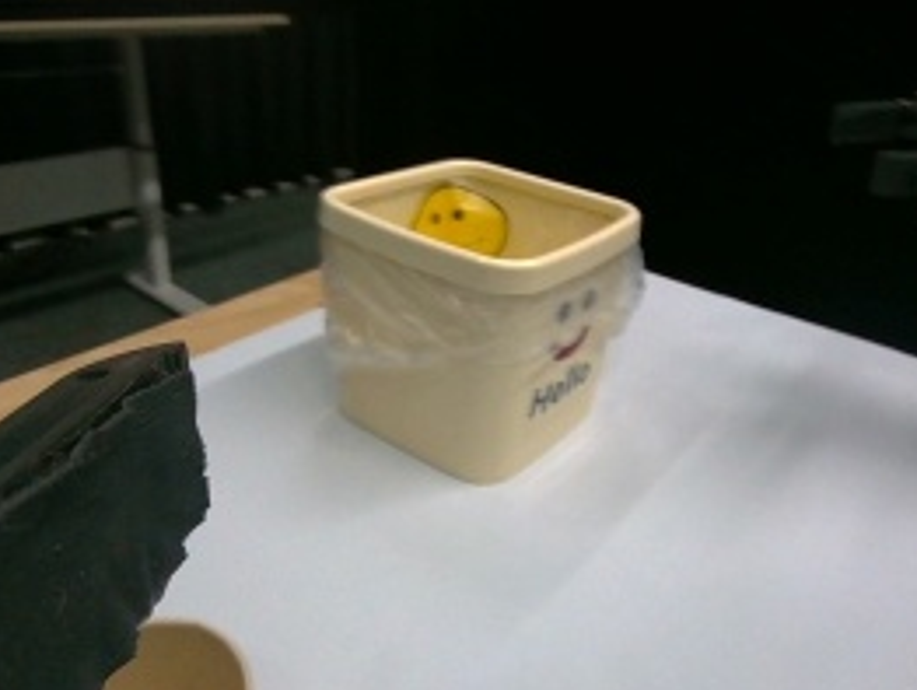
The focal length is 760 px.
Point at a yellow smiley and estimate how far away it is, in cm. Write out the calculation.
Position in the image: (460, 218)
Edges: (423, 204), (506, 232)
Apparent size = sqrt((506 - 423)^2 + (232 - 204)^2) = 88 px
Real size ≈ 6.3 cm
Distance = focal length * real size / apparent size = 760 * 6.3 / 88 = 54.4 cm
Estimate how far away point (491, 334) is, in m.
0.41
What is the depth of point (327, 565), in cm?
39.7
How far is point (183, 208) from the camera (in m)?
2.72
